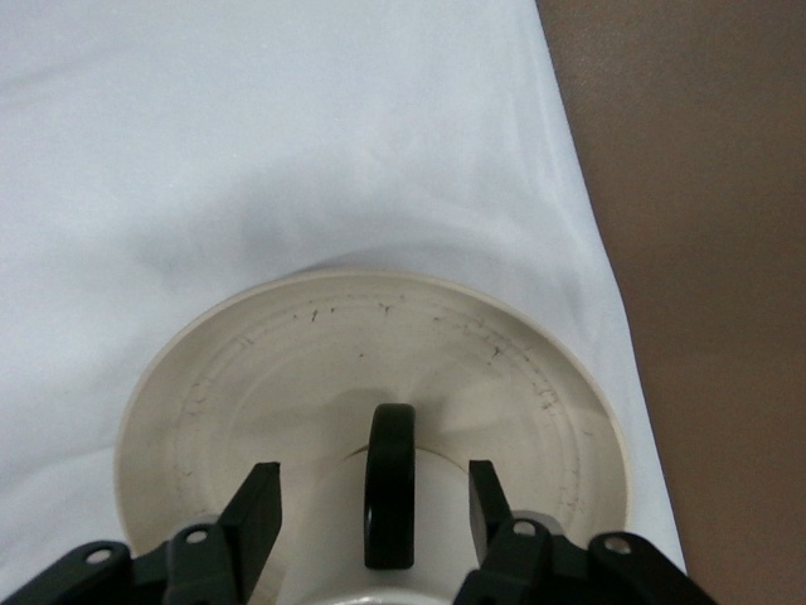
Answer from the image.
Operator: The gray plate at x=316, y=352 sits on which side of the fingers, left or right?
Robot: Left.
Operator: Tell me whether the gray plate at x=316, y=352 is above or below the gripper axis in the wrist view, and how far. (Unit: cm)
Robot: 3 centimeters up.
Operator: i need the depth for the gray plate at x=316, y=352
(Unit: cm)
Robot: 22 centimeters.
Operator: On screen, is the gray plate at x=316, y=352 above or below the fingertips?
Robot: Above.
